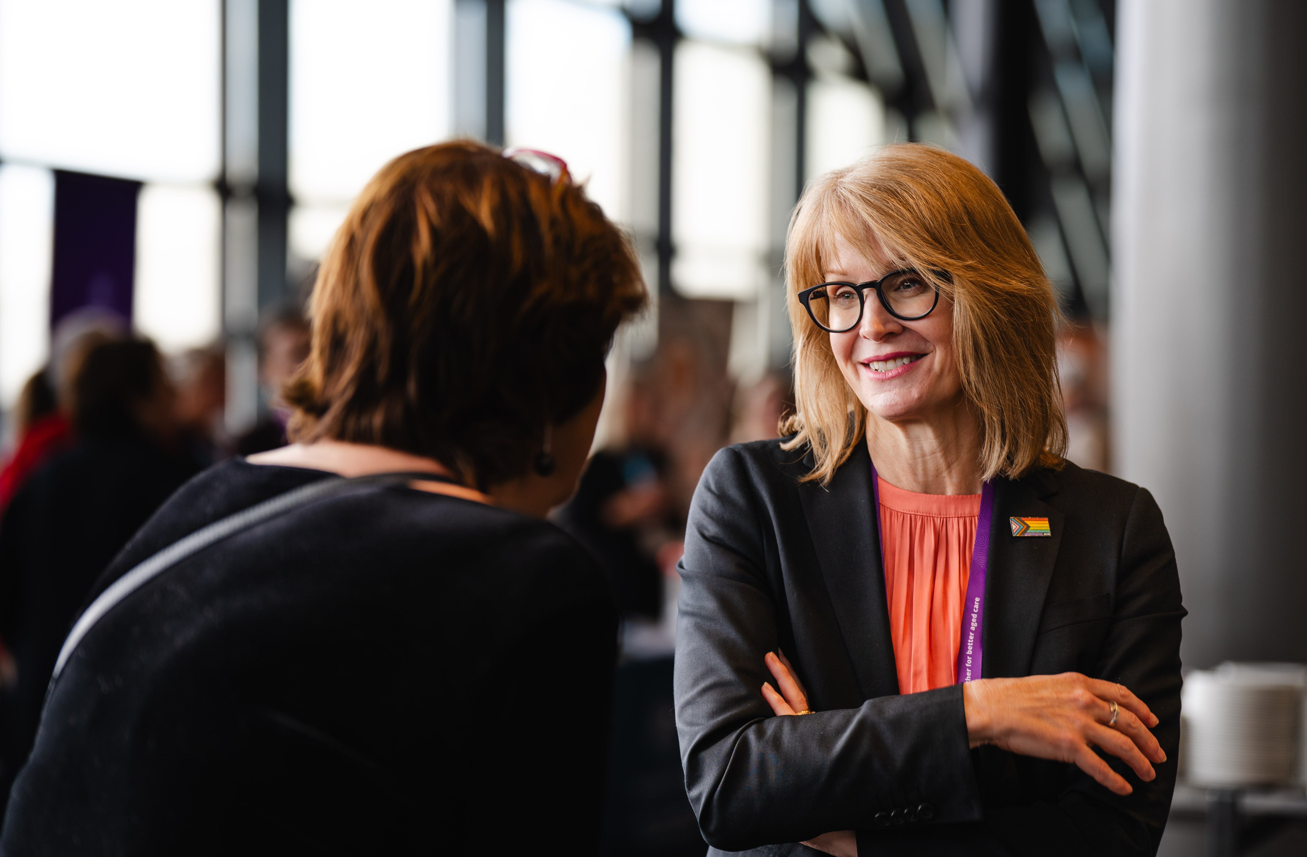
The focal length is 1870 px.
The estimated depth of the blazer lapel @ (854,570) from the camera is 172.9cm.
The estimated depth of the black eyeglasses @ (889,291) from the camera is 172.8cm.
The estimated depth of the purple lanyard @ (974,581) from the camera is 172.3cm.
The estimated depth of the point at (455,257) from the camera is 134.6cm.
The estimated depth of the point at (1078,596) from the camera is 170.5cm.
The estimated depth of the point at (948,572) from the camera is 174.5cm.
